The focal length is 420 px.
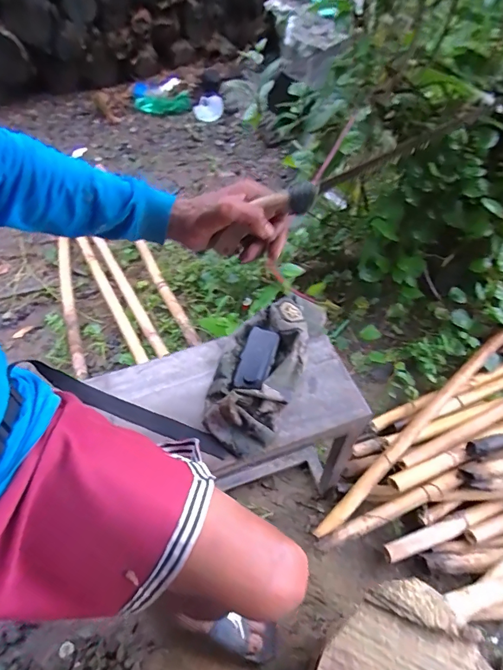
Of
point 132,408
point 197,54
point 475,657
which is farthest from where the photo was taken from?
point 197,54

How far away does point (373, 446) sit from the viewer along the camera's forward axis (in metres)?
0.944

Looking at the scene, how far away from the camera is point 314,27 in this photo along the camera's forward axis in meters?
1.852

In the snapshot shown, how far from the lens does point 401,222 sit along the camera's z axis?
94.6 centimetres

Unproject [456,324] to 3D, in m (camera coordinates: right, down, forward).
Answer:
(0.519, -0.025, 1.071)

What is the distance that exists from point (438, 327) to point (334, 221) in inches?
15.88

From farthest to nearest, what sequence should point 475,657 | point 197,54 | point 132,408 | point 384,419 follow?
1. point 197,54
2. point 384,419
3. point 132,408
4. point 475,657

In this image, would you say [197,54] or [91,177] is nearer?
[91,177]

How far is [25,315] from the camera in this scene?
1342 millimetres

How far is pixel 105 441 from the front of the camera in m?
0.483

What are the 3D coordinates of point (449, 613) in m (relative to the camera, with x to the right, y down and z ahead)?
(0.207, 0.292, 0.442)

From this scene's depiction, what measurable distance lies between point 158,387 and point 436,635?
1.472 feet

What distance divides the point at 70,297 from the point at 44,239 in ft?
1.035

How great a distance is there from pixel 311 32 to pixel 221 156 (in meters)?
0.695

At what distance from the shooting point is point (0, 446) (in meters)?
0.430

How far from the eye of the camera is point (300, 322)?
0.642m

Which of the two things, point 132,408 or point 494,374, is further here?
point 494,374

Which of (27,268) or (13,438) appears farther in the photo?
(27,268)

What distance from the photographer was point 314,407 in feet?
1.967

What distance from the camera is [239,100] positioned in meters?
2.026

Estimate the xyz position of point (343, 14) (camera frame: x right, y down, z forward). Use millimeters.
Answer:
(167, -581, 765)

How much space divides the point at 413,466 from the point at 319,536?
0.785 ft

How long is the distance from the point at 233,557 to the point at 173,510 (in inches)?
3.09
